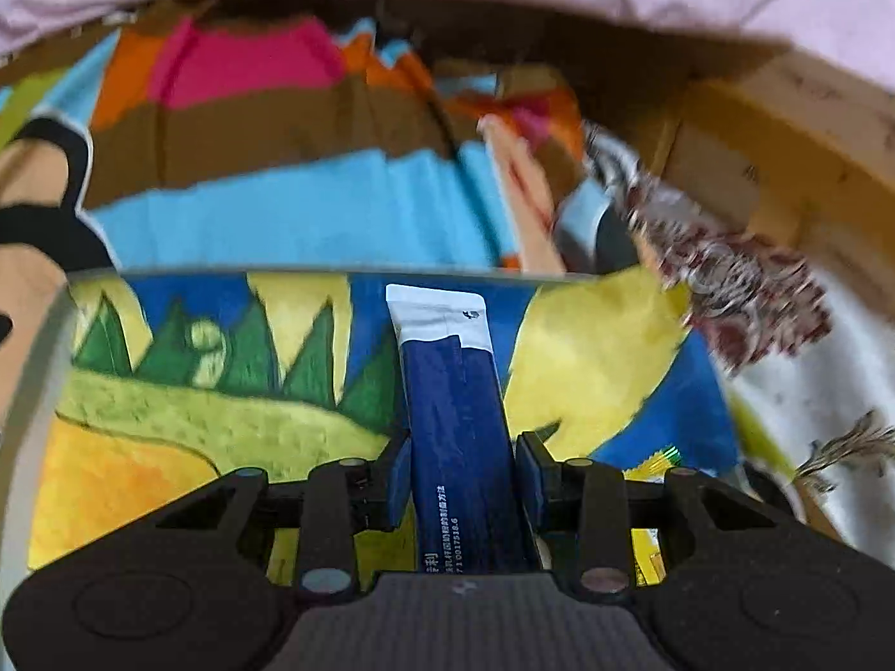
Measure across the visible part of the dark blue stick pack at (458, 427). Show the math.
Physical span ≈ 3.1 cm
Edges: (410, 434), (506, 422)
Span in the image = √((506 - 410)² + (434 - 422)²) = 97 px
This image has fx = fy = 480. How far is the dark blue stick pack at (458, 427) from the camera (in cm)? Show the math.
Depth = focal length × physical span / span in the image = 480 × 3.1 / 97 = 15.3 cm
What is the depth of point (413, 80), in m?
0.325
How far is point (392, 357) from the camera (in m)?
0.238
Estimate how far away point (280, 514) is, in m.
0.087
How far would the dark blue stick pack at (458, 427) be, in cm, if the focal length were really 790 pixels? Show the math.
Depth = focal length × physical span / span in the image = 790 × 3.1 / 97 = 25.2 cm
